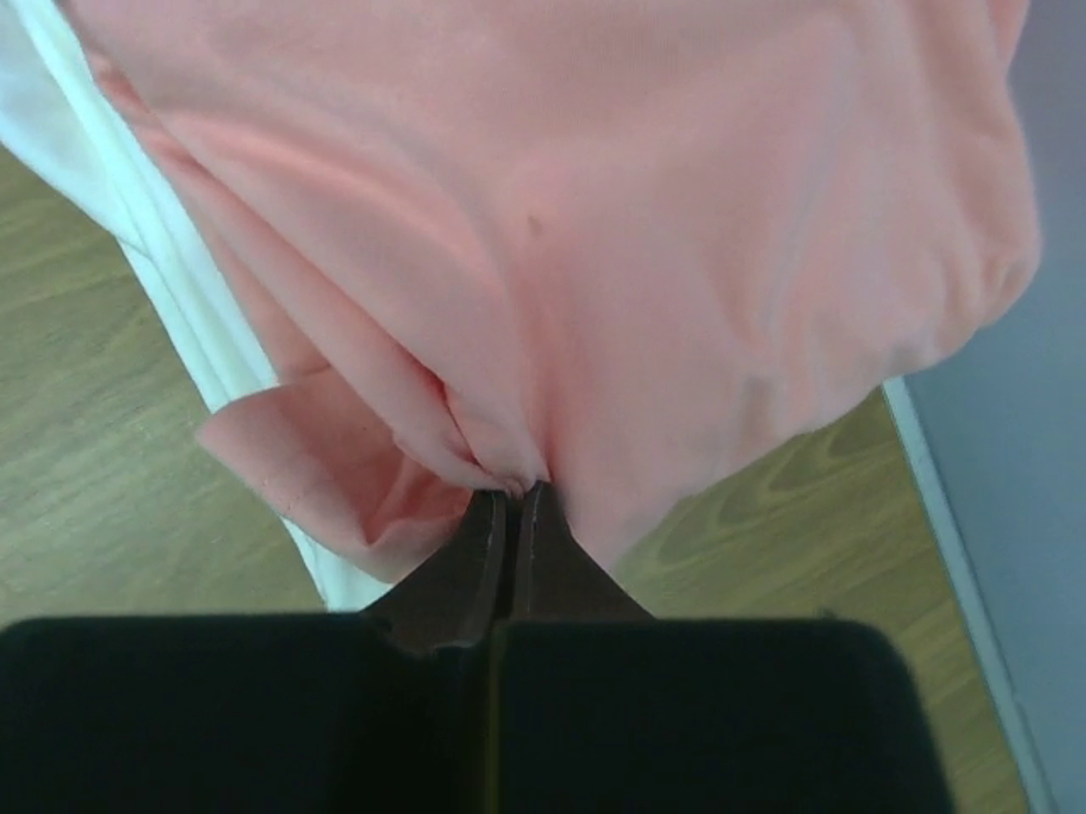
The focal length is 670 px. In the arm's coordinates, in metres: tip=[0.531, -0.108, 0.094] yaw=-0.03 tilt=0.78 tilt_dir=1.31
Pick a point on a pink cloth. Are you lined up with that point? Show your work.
Pink cloth: at (601, 246)
Going straight down, the gripper lands at: (511, 487)
Offset right in the image ~ 0.023 m
Offset up in the image ~ 0.057 m
Image right, in the arm's axes = (cos(yaw), sin(yaw)) = (cos(-0.03), sin(-0.03)) = (1.000, -0.030)
Image up, in the arm's axes = (-sin(yaw), cos(yaw)) = (0.030, 1.000)
Move = offset right * image right + offset up * image up = 0.023 * (1.000, -0.030) + 0.057 * (0.030, 1.000) = (0.025, 0.056) m
New position = tip + move = (0.531, -0.108) + (0.025, 0.056) = (0.556, -0.052) m
Distance to move = sqrt(0.025**2 + 0.056**2) = 0.061 m
Lined up (within 0.02 m)? 0.061 >= 0.02, so no
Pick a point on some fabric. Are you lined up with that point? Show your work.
Fabric: at (58, 126)
Going straight down, the gripper lands at: (511, 487)
Offset right in the image ~ -0.110 m
Offset up in the image ~ 0.091 m
Image right, in the arm's axes = (cos(yaw), sin(yaw)) = (cos(-0.03), sin(-0.03)) = (1.000, -0.030)
Image up, in the arm's axes = (-sin(yaw), cos(yaw)) = (0.030, 1.000)
Move = offset right * image right + offset up * image up = -0.110 * (1.000, -0.030) + 0.091 * (0.030, 1.000) = (-0.107, 0.094) m
New position = tip + move = (0.531, -0.108) + (-0.107, 0.094) = (0.424, -0.014) m
Distance to move = sqrt((-0.107)**2 + 0.094**2) = 0.142 m
Lined up (within 0.02 m)? 0.142 >= 0.02, so no
